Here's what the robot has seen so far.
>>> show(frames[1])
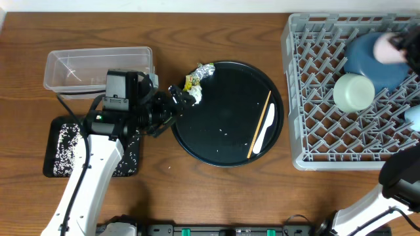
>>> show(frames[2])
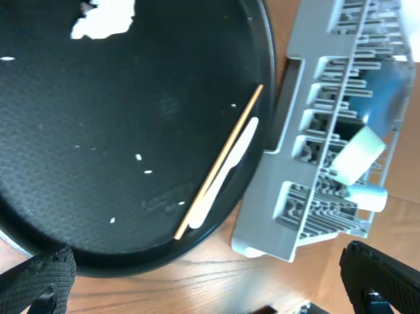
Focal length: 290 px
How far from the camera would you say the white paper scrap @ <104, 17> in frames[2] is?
roughly 21.7 centimeters
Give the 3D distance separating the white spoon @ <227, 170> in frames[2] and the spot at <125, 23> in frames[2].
roughly 22.9 centimeters
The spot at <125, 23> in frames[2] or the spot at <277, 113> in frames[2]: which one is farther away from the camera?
the spot at <277, 113> in frames[2]
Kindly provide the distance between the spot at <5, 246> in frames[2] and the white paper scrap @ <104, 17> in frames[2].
roughly 19.4 centimeters
